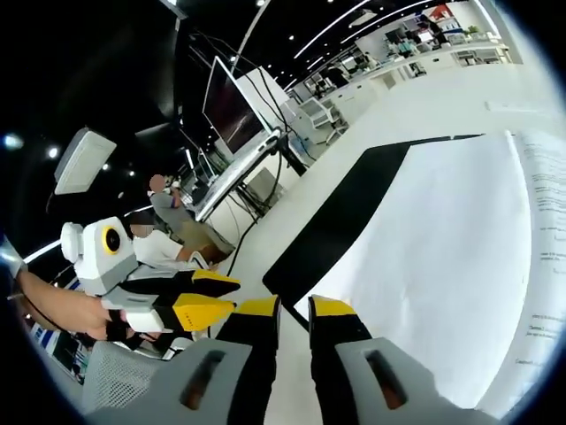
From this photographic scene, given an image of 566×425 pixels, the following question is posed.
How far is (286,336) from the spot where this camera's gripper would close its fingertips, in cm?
7.2

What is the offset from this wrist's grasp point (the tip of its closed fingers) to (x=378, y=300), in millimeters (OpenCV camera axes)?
(67, 6, 3)

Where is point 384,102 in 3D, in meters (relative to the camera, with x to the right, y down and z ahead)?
(0.350, -0.428, 0.540)

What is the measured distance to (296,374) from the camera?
0.121 m

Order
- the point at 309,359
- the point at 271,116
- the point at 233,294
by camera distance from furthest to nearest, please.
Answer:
the point at 271,116, the point at 233,294, the point at 309,359

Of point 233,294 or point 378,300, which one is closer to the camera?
point 378,300

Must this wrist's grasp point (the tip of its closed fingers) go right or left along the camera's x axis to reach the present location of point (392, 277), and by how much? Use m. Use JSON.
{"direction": "right", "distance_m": 0.081}

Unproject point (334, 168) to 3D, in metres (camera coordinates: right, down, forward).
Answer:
(0.095, -0.103, 0.386)

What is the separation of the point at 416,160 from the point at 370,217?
0.386 feet

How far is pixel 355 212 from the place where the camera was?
23.5 centimetres

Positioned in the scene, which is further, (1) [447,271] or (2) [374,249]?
(2) [374,249]

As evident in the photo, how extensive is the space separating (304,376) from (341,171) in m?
0.340

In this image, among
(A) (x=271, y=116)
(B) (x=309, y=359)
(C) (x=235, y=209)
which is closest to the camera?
(B) (x=309, y=359)

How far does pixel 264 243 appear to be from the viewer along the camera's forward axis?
35.1cm

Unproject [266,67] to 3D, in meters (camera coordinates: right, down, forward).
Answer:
(-0.632, -3.879, 3.703)

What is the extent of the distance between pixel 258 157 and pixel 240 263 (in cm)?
22.6

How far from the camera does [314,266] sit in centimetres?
21.5

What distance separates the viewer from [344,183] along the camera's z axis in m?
0.309

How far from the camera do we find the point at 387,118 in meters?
0.404

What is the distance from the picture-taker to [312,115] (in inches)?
112.53

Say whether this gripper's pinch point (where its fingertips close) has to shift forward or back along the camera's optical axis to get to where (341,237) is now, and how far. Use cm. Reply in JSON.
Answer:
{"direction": "forward", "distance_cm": 9.4}

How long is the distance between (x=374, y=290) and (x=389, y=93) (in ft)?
2.749

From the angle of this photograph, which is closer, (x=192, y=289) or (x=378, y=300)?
(x=378, y=300)

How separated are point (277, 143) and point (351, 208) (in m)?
0.255

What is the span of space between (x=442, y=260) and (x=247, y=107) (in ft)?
1.425

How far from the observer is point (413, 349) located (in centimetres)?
7.8

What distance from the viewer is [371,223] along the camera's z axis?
0.199 m
